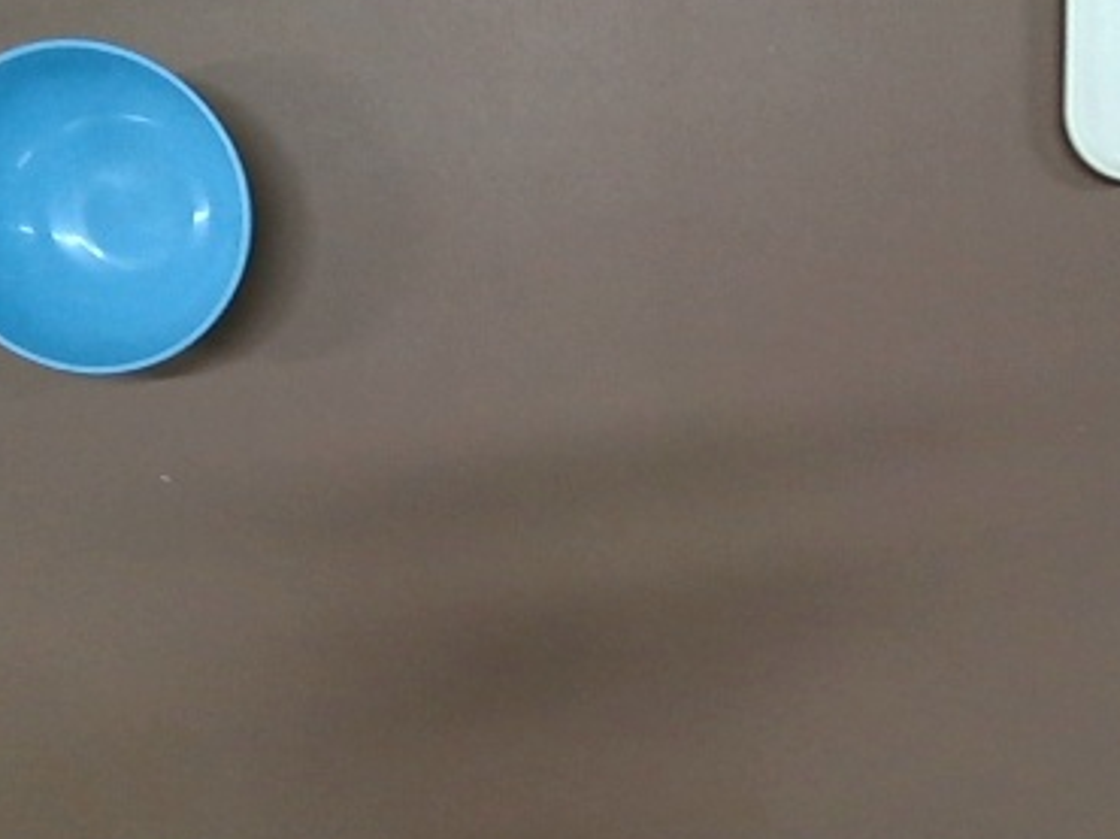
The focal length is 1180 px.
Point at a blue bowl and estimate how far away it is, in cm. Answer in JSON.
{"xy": [80, 183], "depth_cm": 51.7}
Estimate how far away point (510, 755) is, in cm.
59.2
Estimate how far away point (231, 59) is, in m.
0.52
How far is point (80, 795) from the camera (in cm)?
58.7
